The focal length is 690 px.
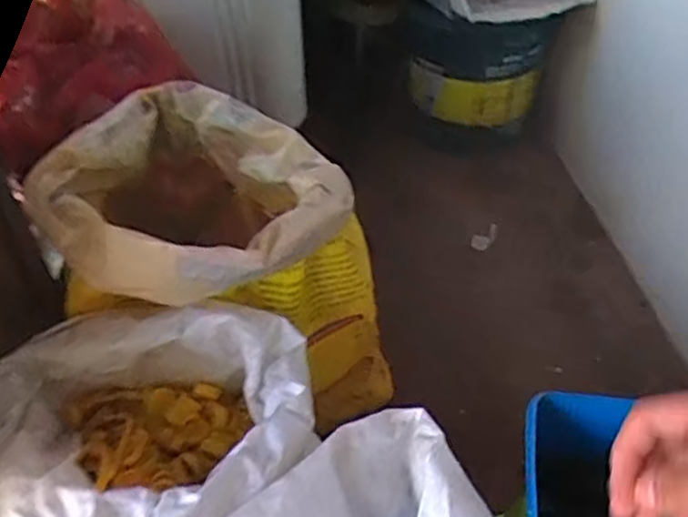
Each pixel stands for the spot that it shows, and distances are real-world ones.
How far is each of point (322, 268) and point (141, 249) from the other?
22.4 centimetres

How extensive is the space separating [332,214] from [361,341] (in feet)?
0.656

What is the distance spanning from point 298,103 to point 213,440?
0.808 metres

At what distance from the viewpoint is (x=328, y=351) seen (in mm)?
840

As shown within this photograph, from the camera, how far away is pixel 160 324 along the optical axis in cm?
73.5

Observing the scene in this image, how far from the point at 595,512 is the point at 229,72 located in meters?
0.906

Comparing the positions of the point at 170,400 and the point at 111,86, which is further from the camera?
the point at 111,86

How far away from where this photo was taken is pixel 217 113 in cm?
83.2

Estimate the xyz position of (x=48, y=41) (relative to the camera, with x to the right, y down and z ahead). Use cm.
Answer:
(-36.5, -26.8, 85.6)

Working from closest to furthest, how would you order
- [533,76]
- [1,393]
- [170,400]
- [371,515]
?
[371,515] → [1,393] → [170,400] → [533,76]

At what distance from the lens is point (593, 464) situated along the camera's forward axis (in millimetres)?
691

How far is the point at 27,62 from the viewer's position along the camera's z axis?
85.6 cm

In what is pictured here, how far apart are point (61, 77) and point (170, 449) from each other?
0.471 meters

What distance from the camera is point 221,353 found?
0.743 meters

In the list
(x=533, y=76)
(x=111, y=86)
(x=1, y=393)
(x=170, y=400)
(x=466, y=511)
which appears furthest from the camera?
(x=533, y=76)

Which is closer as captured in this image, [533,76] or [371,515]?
[371,515]

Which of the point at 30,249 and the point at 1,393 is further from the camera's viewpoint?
the point at 30,249

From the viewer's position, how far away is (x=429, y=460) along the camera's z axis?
1.979 ft

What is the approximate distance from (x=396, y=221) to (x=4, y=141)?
0.950 metres

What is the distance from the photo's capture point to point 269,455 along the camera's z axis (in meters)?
0.626

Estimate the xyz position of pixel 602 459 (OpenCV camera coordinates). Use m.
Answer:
(0.256, 0.199, 0.687)

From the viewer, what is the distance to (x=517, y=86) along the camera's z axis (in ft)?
4.048

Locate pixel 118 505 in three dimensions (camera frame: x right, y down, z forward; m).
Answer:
(-0.186, 0.204, 0.574)
